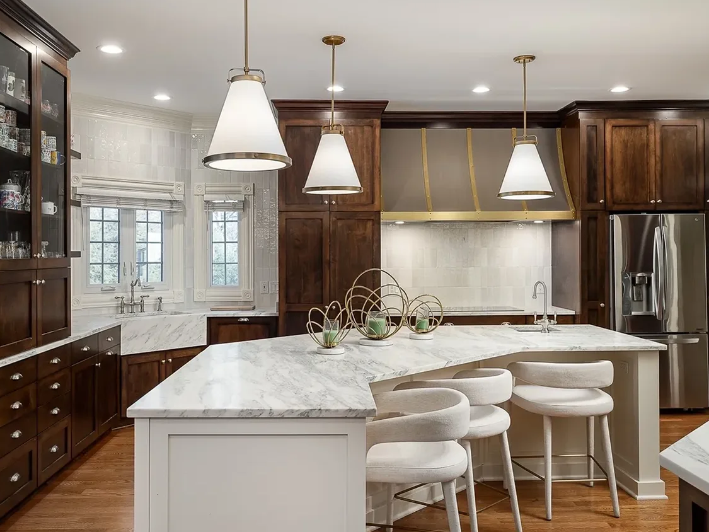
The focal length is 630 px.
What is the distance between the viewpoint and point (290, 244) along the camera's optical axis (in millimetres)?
5310

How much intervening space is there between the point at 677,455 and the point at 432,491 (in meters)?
2.16

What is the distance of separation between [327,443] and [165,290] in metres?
4.07

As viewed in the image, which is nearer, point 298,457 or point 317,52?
point 298,457

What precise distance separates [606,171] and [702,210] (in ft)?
2.96

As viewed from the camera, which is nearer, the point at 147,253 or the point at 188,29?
the point at 188,29

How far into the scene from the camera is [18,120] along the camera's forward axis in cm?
336

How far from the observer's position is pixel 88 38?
12.6ft

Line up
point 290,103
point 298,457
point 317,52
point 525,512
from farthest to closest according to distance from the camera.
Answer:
point 290,103 → point 317,52 → point 525,512 → point 298,457

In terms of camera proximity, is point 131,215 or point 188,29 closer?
point 188,29

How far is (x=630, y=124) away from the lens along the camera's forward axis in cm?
552

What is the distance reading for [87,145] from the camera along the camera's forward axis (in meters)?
5.26

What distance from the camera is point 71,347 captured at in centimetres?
397

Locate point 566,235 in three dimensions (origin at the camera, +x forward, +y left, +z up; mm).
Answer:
(5825, -1960, 283)

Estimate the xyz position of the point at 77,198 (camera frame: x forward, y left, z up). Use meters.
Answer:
(5.24, 2.32, 0.57)

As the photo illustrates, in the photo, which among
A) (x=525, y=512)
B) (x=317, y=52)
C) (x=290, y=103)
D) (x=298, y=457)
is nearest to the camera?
(x=298, y=457)

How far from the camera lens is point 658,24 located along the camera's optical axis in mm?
3736

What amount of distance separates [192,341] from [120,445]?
1.09 m

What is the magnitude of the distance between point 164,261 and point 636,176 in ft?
14.2

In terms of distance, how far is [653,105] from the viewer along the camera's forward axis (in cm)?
555

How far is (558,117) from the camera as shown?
19.3 ft

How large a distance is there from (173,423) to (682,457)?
1.50 metres

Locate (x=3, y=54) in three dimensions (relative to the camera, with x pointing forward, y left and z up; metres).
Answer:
(3.17, 1.78, 1.07)
